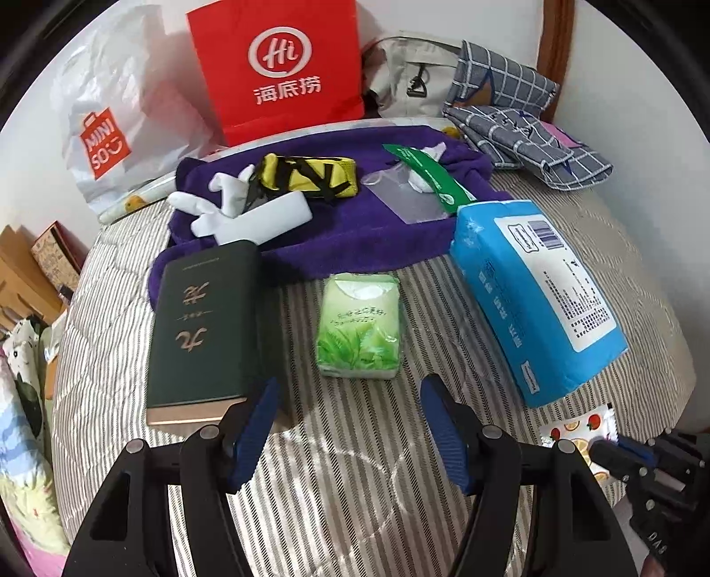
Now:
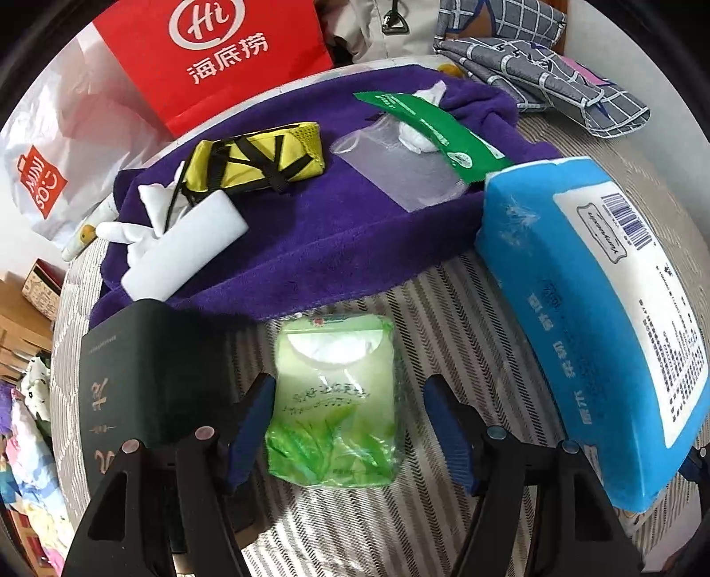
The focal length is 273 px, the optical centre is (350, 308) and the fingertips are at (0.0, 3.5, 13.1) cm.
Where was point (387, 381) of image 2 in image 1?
[395, 309]
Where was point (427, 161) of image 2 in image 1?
[425, 198]
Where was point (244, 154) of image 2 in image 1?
[304, 171]
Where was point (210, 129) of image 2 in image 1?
[269, 145]
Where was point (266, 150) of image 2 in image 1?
[318, 171]
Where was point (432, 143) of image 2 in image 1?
[430, 186]
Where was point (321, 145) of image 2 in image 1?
[355, 176]
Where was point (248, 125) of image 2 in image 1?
[302, 150]
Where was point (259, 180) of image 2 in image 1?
[314, 191]
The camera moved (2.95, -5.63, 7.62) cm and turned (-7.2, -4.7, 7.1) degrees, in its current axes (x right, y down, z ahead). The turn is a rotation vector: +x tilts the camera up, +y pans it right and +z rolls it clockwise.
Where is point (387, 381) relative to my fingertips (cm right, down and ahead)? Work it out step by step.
Same point in image 1: (395, 309)
Lens distortion: small
With the camera's turn undone = (395, 309) rotated by (7.2, 4.7, -7.1) degrees = (416, 267)
Parallax in y = 267 - 381 = -114 px
Pixels from centre = 267 - 308 = -41 px
Depth = (focal length * move down - pixels from centre * move ahead) / parallax = (273 * (-5.63) - (-41) * 7.62) / (-114) = (-1536.99 - (-312.42)) / (-114) = -1224.57 / (-114) = 10.7 cm
Right of the camera = (x - centre x) * depth / focal length = (387 - 350) * 10.7 / 273 = 1.5 cm
Down from the camera = (y - centre y) * depth / focal length = (381 - 308) * 10.7 / 273 = 2.9 cm
Offset = (right, down, depth) - fingertips = (1.5, 2.9, 10.7) - (0.0, 3.5, 13.1) = (1.5, -0.6, -2.4) cm
Between the fingers? maybe
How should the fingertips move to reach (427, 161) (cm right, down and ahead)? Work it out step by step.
Same point in image 1: (425, 198)
Lens distortion: too large to triangulate
Depth by eye: about 16.1 cm
Right of the camera: about 5.2 cm
Down from the camera: about -10.0 cm
Offset = (right, down, depth) - fingertips = (5.2, -10.0, 16.1) - (0.0, 3.5, 13.1) = (5.2, -13.5, 3.0) cm
Between the fingers? no
